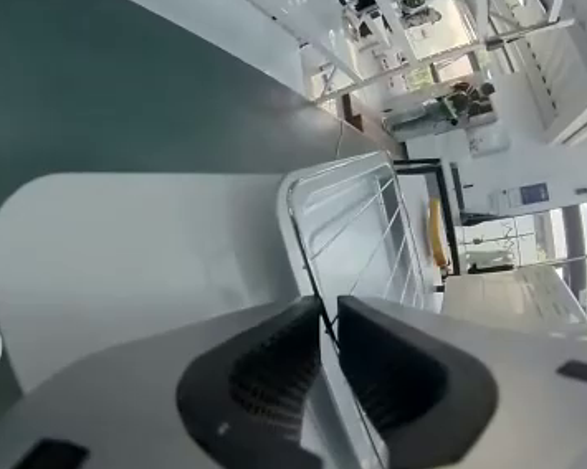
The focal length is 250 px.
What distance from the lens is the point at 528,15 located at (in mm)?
1785

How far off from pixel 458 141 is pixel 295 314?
440.1 cm

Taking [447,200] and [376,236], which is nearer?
[376,236]

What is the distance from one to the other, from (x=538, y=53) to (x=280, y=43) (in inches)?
164.68

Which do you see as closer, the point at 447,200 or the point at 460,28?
the point at 447,200

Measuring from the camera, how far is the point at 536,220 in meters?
2.872

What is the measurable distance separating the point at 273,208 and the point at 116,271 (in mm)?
81

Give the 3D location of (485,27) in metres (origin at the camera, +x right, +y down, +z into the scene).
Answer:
(0.975, -1.012, 0.755)

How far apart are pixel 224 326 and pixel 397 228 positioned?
251 millimetres

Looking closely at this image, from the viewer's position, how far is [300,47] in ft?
5.323

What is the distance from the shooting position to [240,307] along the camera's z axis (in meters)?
0.117

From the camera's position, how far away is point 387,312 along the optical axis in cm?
9.1

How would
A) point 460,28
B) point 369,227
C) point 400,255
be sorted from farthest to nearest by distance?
point 460,28 → point 400,255 → point 369,227

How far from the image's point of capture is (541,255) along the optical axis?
291.0 centimetres

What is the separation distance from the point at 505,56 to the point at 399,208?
16.242 feet

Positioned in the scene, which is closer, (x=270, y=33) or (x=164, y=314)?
(x=164, y=314)

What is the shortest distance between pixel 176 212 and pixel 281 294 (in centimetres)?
7.0

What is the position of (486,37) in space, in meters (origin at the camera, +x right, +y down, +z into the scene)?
(1.040, -1.016, 0.821)

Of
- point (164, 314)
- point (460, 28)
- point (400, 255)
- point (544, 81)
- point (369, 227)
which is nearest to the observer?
point (164, 314)

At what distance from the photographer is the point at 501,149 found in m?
2.940

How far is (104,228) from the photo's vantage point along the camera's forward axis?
0.075m

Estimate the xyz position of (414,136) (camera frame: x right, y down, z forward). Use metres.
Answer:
(2.013, -1.585, 3.617)

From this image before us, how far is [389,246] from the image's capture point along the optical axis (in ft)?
0.933
